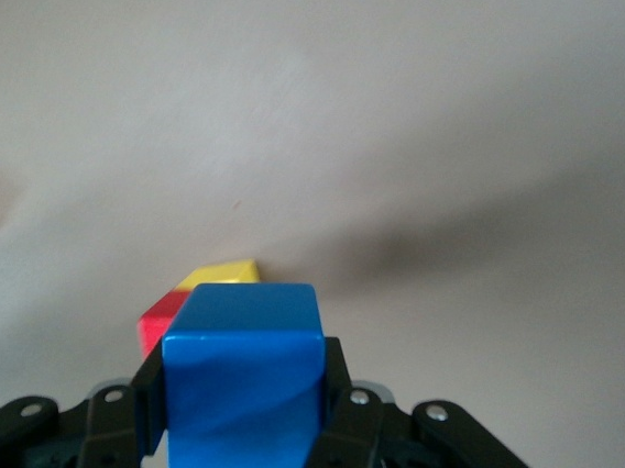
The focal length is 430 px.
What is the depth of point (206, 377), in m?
0.130
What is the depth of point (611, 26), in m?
0.268
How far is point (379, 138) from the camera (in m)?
0.305
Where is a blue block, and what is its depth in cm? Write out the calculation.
Position in the image: (244, 349)
Opposite edges: (165, 375), (321, 375)
Span in the image = 321 − 165 = 156 px
True span ≈ 4.8 cm
Distance from the camera = focal length × true span ÷ span in the image = 430 × 4.8 ÷ 156 = 13.2 cm
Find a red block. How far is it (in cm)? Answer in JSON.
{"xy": [153, 324], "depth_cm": 22.9}
